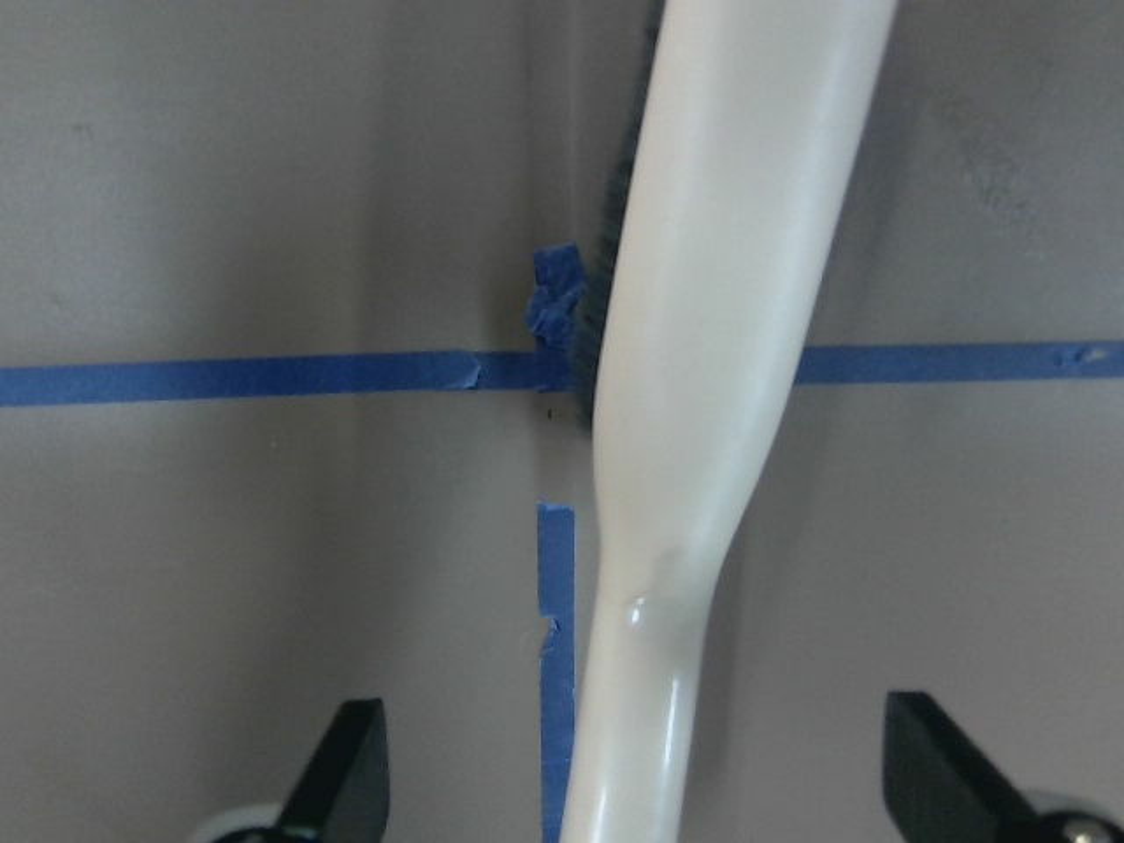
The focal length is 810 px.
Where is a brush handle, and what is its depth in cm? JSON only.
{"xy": [763, 83], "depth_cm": 14.1}
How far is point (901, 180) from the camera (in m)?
0.195
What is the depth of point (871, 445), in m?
0.216
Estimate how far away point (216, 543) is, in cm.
21.7
